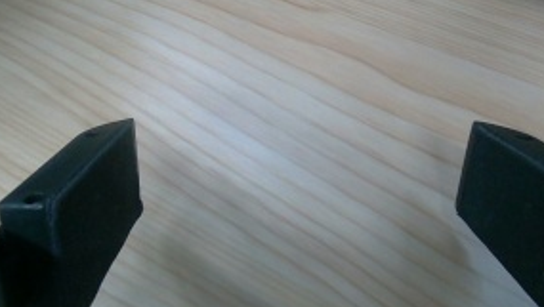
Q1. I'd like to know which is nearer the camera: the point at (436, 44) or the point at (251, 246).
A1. The point at (251, 246)

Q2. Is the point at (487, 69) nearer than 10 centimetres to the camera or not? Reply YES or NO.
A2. NO

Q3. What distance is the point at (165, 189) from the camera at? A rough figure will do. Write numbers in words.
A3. Twelve centimetres

